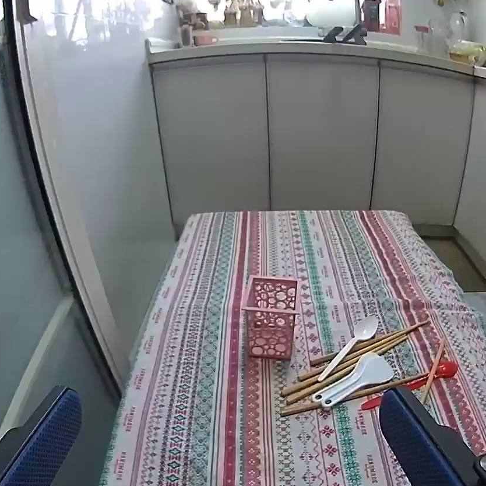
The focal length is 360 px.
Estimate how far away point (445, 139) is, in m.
1.13
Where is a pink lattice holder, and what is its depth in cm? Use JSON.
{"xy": [264, 335], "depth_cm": 51.5}
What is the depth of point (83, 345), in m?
0.53
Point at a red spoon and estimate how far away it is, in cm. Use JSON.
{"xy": [446, 370], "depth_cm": 48.2}
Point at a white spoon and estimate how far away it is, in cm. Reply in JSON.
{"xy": [371, 370], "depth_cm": 50.1}
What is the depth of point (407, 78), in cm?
102.2
